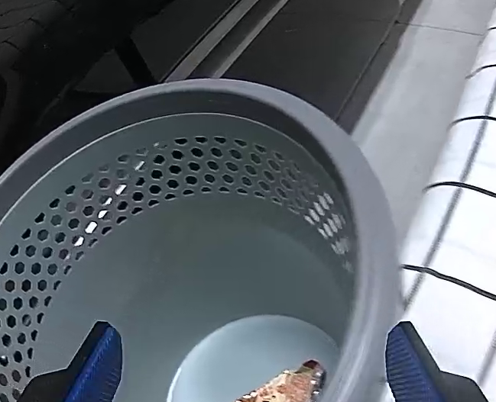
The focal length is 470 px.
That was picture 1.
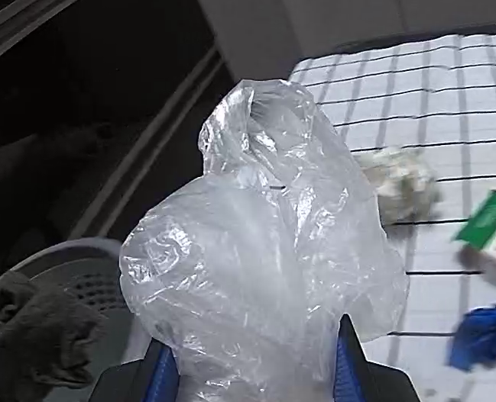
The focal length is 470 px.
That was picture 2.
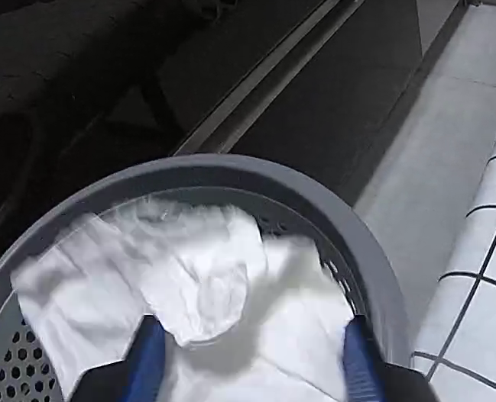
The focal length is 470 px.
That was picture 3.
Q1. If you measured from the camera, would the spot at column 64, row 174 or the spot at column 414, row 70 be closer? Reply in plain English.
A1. Pretty sure it's the spot at column 64, row 174.

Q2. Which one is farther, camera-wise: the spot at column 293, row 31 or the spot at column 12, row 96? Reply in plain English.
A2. The spot at column 293, row 31 is further.

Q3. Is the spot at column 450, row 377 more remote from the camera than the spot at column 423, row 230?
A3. no

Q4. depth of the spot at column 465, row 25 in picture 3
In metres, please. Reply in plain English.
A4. The depth is 1.121 metres.

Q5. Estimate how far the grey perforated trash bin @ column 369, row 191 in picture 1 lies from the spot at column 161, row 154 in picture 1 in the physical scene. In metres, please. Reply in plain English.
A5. Straight line: 0.167 metres.

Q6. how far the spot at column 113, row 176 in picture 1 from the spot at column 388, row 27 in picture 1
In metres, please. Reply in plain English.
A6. roughly 0.746 metres

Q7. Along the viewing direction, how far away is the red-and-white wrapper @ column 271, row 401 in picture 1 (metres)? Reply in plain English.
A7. I'd say 0.378 metres.

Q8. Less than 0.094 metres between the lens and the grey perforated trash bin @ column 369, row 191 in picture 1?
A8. no

